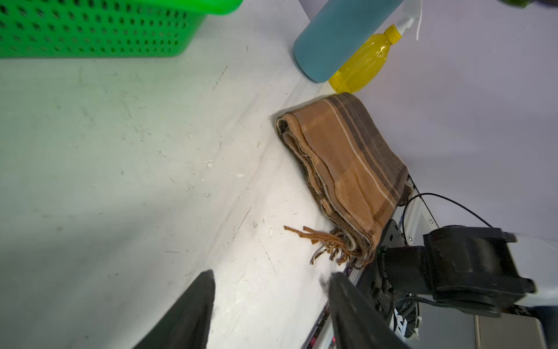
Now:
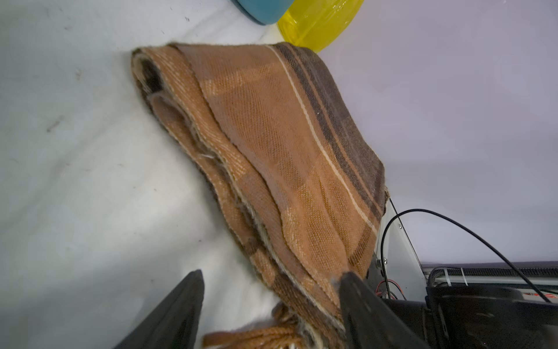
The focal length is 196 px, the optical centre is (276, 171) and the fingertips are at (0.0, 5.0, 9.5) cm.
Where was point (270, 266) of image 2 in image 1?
[329, 206]
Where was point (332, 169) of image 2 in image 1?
[363, 167]
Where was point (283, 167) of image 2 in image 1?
[335, 162]
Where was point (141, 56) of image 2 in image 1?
[281, 119]
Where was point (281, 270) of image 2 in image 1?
[334, 209]
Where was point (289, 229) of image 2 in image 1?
[338, 191]
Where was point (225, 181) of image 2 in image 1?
[311, 166]
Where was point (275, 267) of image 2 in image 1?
[331, 207]
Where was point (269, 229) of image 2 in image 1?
[329, 188]
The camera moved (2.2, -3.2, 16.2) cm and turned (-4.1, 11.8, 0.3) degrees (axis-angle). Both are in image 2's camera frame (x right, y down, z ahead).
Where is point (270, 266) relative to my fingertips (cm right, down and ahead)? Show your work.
Same point in image 1: (329, 206)
Lens distortion: small
Without the rotation = (329, 206) rotated by (4.1, -11.8, -0.3) degrees = (287, 191)
Shift in y = 191 - 266 = -75 px
Pixels from centre = 191 - 171 = 20 px
Depth = (focal length · move down - pixels from centre · move ahead) / shift = (196 · (-3.2) - 20 · 16.2) / (-75) = (-627.2 - 324) / (-75) = -951.2 / (-75) = 12.7 cm
Right of the camera ≈ -0.4 cm
Down from the camera ≈ 5.7 cm
Offset = (right, down, depth) - fingertips = (-0.4, 5.7, 12.7) - (0.0, 5.0, 9.5) = (-0.4, 0.7, 3.2) cm
Would closing now pinch that exact spot? no
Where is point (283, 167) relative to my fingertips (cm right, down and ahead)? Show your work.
Same point in image 1: (335, 162)
Lens distortion: small
Without the rotation = (335, 162) rotated by (4.1, -11.8, -0.3) degrees = (293, 148)
Shift in y = 148 - 167 = -19 px
Pixels from centre = 148 - 171 = -23 px
Depth = (focal length · move down - pixels from centre · move ahead) / shift = (196 · (-3.2) - (-23) · 16.2) / (-19) = (-627.2 - (-372.6)) / (-19) = -254.6 / (-19) = 13.4 cm
Right of the camera = (x - centre x) · depth / focal length = (283 - 276) · 13.4 / 196 = 0.5 cm
Down from the camera = (y - centre y) · depth / focal length = (167 - 171) · 13.4 / 196 = -0.3 cm
Offset = (right, down, depth) - fingertips = (0.5, -0.3, 13.4) - (0.0, 5.0, 9.5) = (0.5, -5.3, 3.9) cm
Would closing now pinch that exact spot? no
